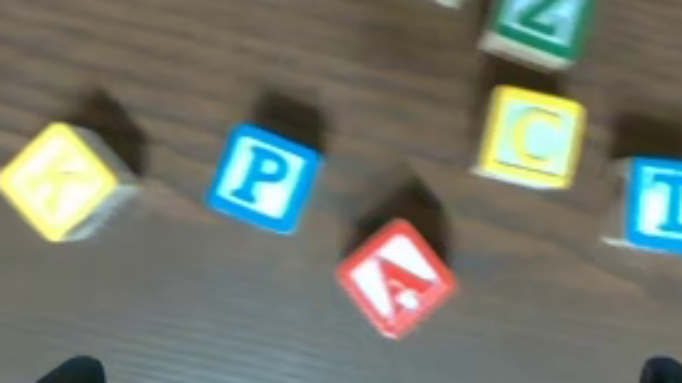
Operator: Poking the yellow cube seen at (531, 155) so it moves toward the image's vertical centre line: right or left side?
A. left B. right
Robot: B
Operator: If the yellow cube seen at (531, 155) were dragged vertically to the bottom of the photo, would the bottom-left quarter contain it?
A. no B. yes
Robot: A
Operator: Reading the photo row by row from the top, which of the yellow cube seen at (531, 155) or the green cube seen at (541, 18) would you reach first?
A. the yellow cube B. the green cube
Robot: B
